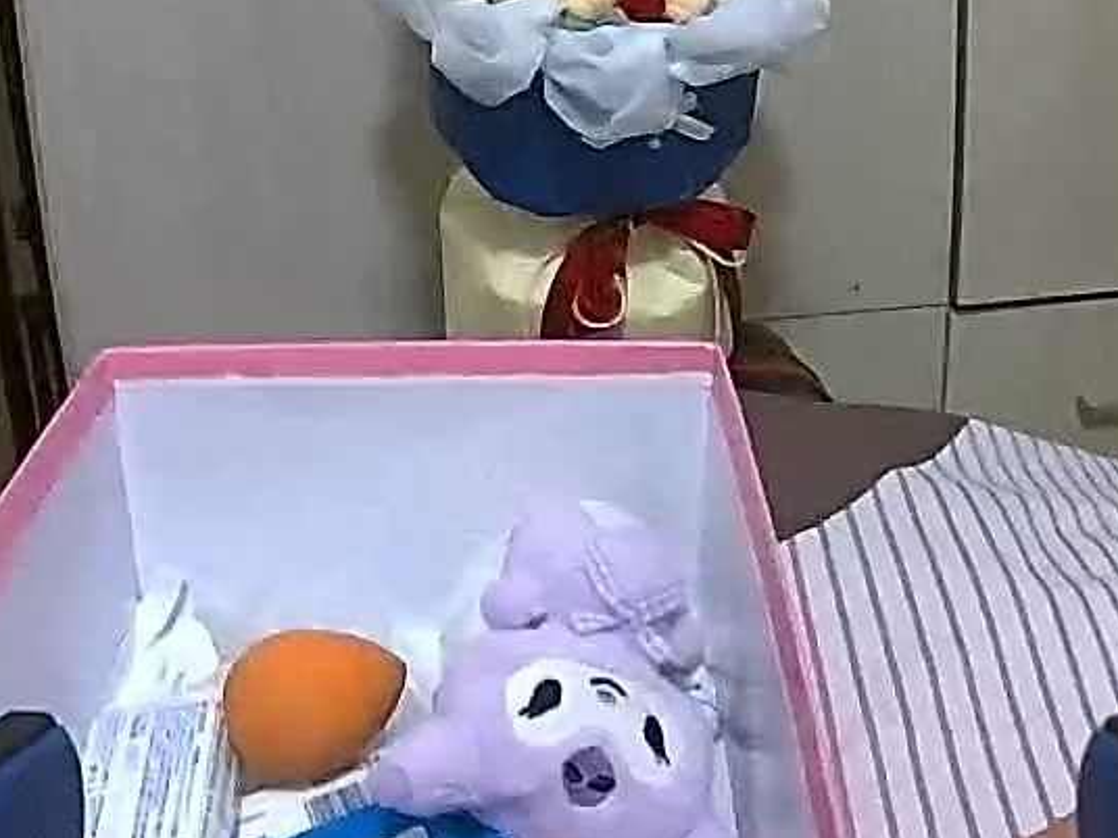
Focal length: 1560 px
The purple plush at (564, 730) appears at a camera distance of 38.9 cm.
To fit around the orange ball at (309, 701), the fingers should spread 4.6 cm.
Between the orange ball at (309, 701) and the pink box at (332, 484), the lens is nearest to the orange ball.
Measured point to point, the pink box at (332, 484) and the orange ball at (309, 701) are 12.8 cm apart.
